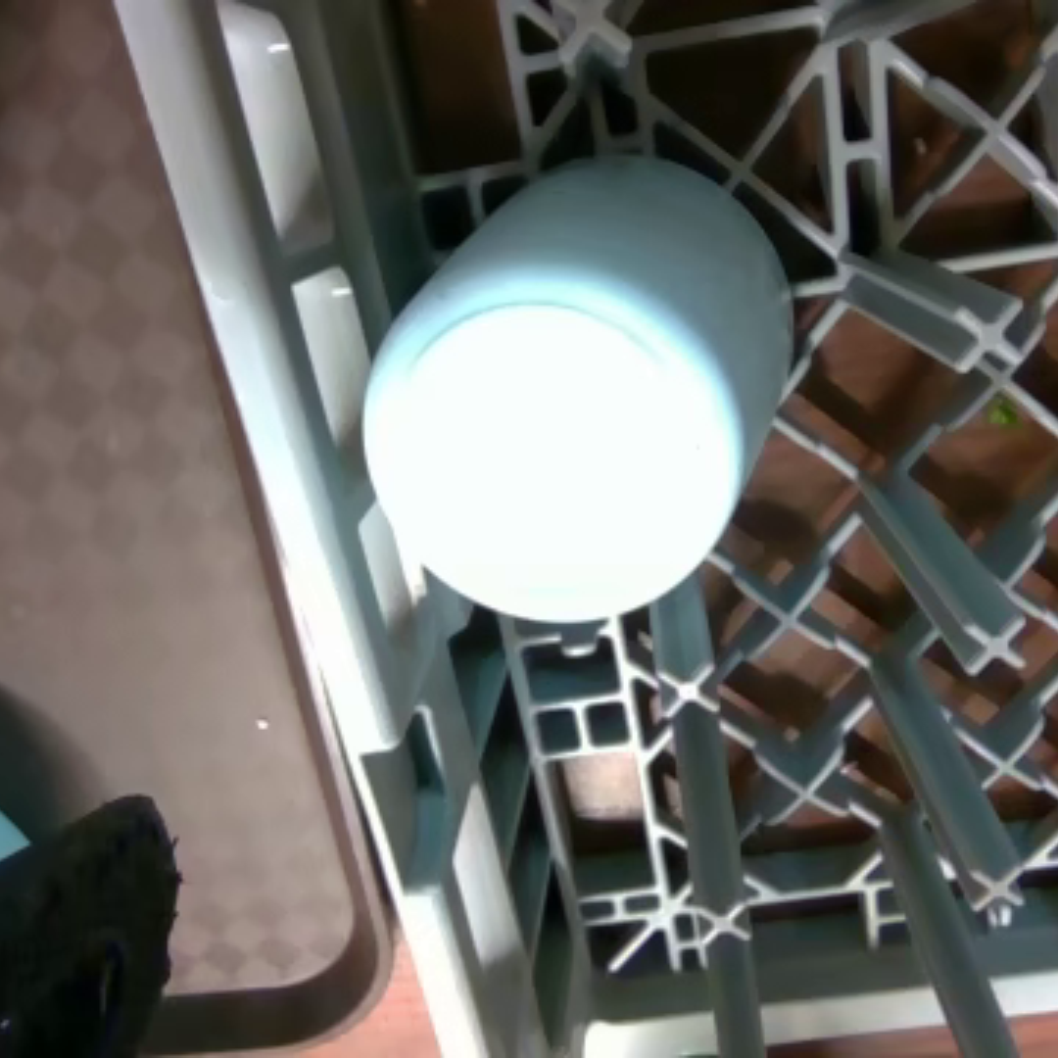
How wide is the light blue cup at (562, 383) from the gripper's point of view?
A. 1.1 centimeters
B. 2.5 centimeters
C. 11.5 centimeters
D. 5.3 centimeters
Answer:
D.
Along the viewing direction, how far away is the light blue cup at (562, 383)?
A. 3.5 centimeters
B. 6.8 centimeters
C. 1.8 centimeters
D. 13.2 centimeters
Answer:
D.
